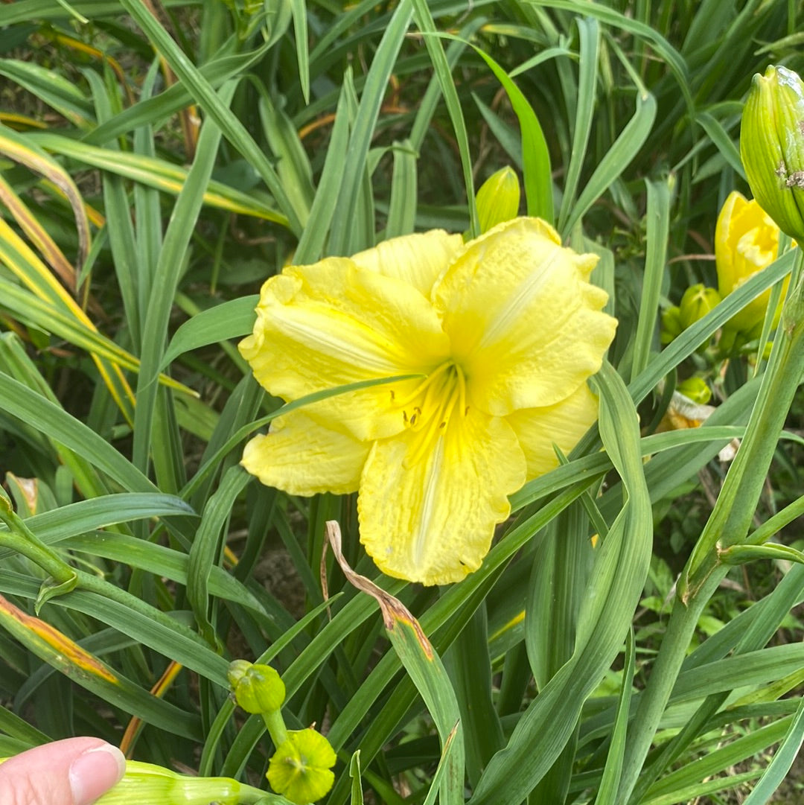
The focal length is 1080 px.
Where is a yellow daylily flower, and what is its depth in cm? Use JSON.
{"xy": [465, 392], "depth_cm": 38.0}
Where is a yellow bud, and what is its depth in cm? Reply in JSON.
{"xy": [745, 256], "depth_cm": 41.6}
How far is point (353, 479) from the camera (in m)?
0.376
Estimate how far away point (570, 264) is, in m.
0.356
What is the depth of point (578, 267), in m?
0.357
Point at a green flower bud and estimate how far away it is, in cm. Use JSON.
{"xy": [498, 199], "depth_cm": 37.2}
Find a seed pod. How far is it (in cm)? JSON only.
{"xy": [256, 686], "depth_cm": 28.9}
